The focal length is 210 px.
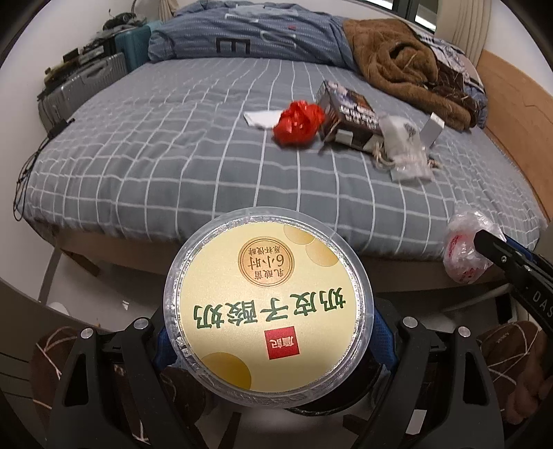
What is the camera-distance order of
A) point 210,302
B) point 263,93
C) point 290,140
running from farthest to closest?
point 263,93 → point 290,140 → point 210,302

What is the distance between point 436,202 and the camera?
0.850 feet

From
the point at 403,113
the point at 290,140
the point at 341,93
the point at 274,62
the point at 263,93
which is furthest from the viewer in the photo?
the point at 274,62

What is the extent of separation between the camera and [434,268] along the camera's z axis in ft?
1.116

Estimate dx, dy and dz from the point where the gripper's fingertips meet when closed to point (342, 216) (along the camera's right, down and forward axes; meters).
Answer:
(0.081, -0.048, 0.113)

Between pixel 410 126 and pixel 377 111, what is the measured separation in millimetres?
232

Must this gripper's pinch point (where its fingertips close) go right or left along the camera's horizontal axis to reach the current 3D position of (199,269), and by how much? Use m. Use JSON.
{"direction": "left", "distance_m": 0.030}

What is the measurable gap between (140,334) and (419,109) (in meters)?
0.909

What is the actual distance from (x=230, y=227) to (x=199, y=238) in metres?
0.014

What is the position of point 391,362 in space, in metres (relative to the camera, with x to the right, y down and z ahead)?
(0.045, 0.052, 0.060)

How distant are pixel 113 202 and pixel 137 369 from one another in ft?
0.889

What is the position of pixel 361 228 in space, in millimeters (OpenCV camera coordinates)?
(104, 2, 243)

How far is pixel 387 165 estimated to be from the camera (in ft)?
0.863

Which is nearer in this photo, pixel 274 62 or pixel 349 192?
pixel 349 192

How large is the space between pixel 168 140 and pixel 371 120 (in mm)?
320

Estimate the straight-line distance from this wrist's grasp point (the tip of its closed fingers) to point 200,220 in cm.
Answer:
15.0

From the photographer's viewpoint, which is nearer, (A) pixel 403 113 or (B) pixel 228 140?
(B) pixel 228 140

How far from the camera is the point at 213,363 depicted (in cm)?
6.4

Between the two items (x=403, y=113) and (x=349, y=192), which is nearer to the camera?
(x=349, y=192)

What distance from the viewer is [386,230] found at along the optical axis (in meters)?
0.244

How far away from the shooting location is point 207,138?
0.278m

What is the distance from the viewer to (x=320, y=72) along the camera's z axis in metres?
0.642

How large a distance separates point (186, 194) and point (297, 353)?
0.226 m

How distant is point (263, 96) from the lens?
1.292 feet

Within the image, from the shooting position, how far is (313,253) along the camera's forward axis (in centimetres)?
9.1

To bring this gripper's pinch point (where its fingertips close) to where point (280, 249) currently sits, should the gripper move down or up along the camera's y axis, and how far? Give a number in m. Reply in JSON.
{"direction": "up", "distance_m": 0.025}

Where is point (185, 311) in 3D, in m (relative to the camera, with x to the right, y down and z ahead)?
(-0.034, 0.032, 0.072)
